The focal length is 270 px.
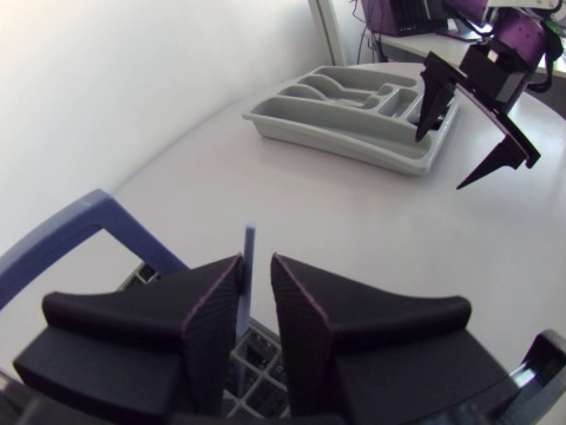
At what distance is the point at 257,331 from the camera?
12.2 cm

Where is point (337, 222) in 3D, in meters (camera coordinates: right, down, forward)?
(0.066, 0.012, 0.317)

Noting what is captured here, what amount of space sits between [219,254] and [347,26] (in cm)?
128.8

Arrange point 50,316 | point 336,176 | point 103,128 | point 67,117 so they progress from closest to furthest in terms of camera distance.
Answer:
point 50,316, point 336,176, point 67,117, point 103,128

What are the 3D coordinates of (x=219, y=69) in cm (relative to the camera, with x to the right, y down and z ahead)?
(-18.3, -42.9, 70.4)

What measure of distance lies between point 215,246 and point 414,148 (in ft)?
1.061

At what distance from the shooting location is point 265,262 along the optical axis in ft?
0.997

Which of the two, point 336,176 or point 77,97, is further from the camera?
point 77,97

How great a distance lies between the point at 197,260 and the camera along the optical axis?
33.1 centimetres

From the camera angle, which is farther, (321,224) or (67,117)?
(67,117)

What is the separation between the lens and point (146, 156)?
0.611 meters

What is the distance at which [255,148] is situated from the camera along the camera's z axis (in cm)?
50.1

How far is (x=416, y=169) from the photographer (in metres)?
0.303

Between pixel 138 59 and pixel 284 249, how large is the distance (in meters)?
0.576

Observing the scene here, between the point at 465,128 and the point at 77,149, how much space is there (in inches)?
31.15

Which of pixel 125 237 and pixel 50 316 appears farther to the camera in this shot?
pixel 125 237

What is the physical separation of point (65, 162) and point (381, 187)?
627 mm

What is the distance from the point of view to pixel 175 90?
616 millimetres

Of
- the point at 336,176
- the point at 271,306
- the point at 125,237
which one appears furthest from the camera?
the point at 336,176

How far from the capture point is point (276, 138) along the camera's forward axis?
49.3cm

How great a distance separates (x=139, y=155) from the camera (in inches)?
23.37

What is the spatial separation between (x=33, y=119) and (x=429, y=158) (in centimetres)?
72.5

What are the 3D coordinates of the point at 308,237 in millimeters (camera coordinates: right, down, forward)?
(30, 30, 314)
